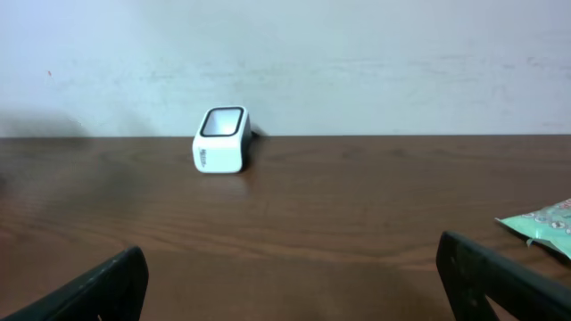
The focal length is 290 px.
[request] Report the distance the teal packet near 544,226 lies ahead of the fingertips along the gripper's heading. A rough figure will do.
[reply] around 7 in
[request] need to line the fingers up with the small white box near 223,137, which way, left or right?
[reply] left
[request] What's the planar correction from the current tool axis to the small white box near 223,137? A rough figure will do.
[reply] left: 4 in, then down: 4 in
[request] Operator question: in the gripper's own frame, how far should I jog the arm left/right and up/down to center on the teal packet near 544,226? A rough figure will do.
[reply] right: 11 in, then down: 5 in
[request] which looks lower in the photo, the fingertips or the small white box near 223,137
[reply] the fingertips
